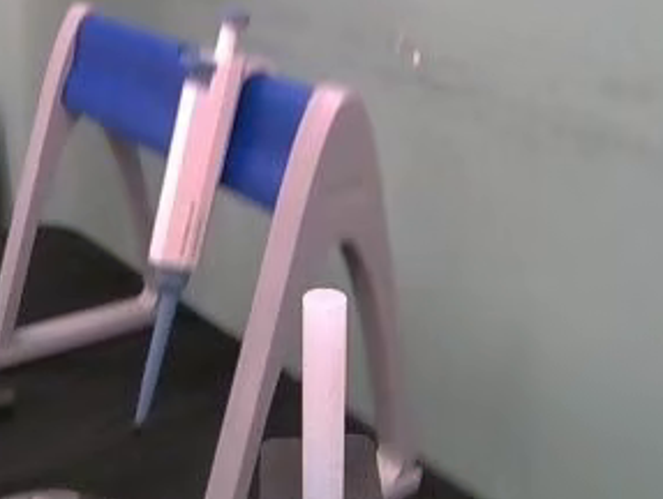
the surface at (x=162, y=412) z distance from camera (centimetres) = 66
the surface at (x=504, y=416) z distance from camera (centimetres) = 94
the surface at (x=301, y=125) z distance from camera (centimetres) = 46
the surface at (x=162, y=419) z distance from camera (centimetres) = 65
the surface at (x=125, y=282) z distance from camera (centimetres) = 84
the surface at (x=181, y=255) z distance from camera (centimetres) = 51
